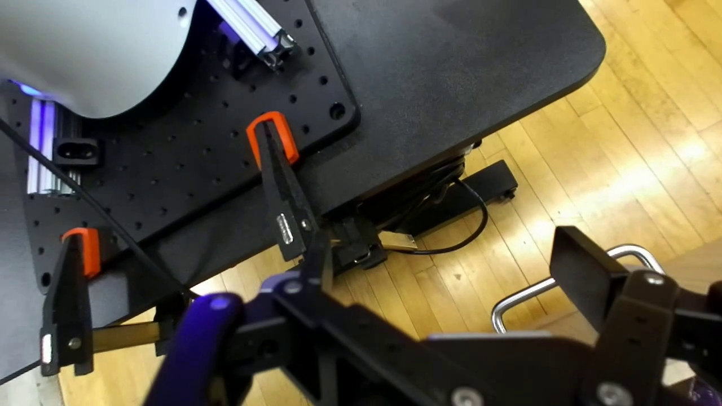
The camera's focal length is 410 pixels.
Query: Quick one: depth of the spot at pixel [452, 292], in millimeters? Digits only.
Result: 1005
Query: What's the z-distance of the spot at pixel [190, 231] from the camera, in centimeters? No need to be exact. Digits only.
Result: 32
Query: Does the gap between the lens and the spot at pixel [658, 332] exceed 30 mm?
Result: yep
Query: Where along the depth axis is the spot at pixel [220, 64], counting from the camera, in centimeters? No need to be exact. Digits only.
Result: 32
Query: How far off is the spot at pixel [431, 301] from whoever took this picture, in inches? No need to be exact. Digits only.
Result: 40
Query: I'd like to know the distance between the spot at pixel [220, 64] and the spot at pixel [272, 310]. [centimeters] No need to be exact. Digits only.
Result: 26
